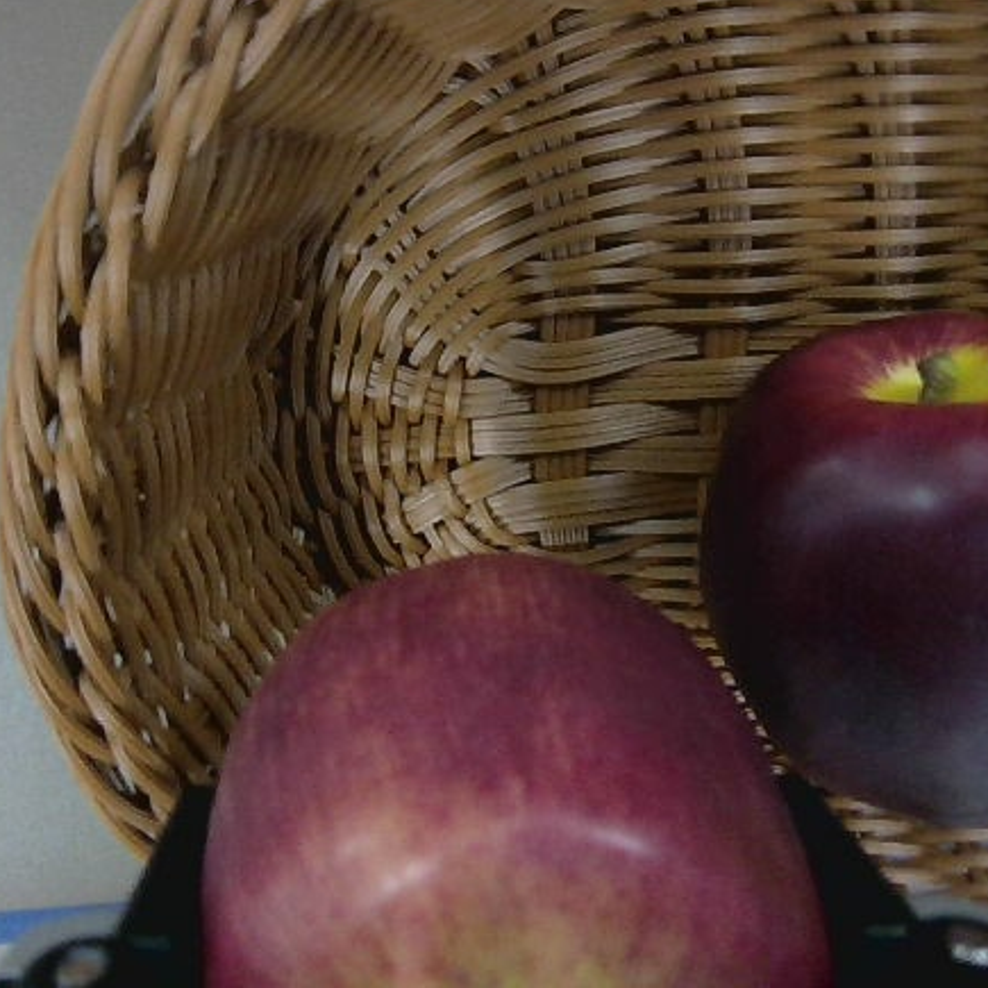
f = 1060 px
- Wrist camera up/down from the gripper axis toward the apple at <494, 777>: up
